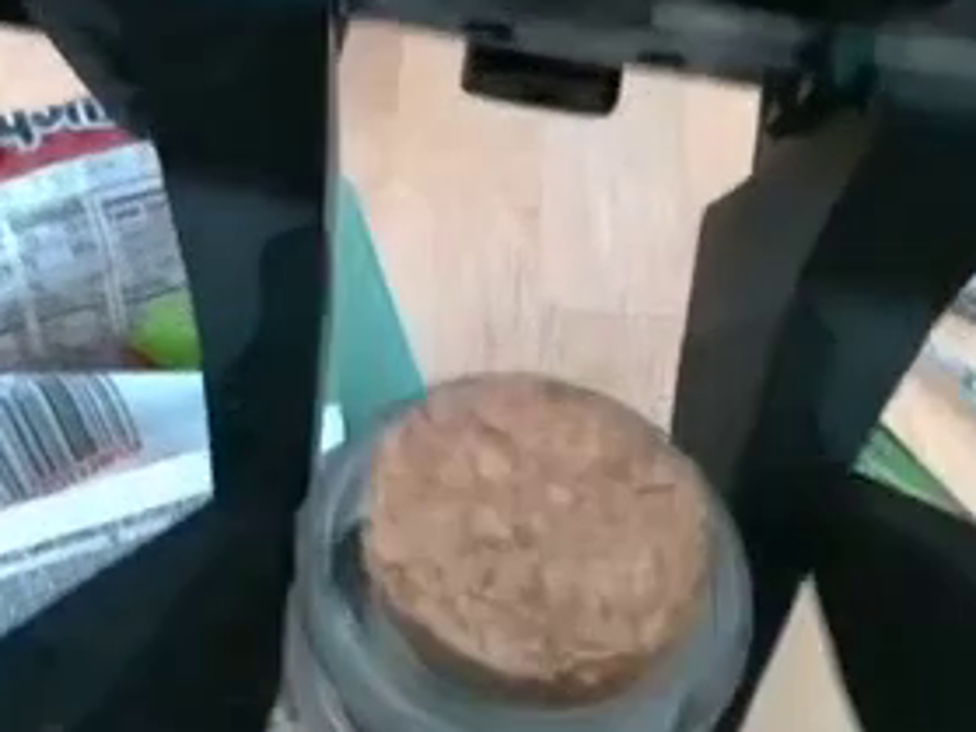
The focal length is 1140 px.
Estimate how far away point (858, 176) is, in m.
0.106
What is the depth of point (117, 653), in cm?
6.9
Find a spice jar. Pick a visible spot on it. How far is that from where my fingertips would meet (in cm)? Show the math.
Where the fingertips would meet: pixel (541, 513), depth ≈ 11.0 cm
Spice jar: pixel (522, 600), depth ≈ 8.8 cm
Forward = object depth − fingertip depth = 8.8 − 11.0 = -2.2 cm
Right of the fingertips ≈ -0.3 cm
Down from the fingertips ≈ 0.3 cm
Total distance = √(forward² + right² + down²) = √((-2.2)² + (-0.3)² + 0.3²) = 2.2 cm
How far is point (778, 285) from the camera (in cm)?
11.8
